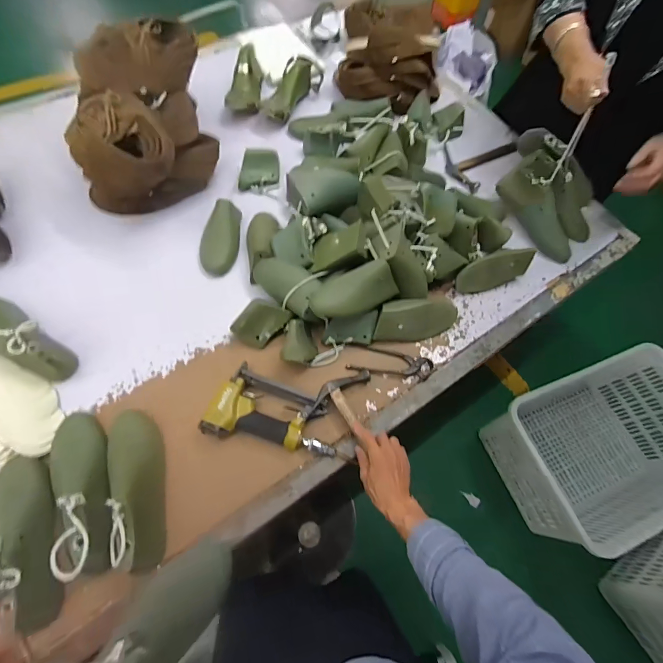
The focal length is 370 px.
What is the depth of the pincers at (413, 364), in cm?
74.0
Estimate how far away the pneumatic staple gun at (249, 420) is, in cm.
66.8
